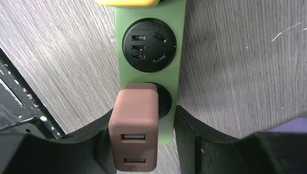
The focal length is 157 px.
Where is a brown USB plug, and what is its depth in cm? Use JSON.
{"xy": [134, 126], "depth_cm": 8.4}
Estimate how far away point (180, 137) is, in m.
0.102
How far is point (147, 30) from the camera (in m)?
0.098
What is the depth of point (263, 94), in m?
0.146
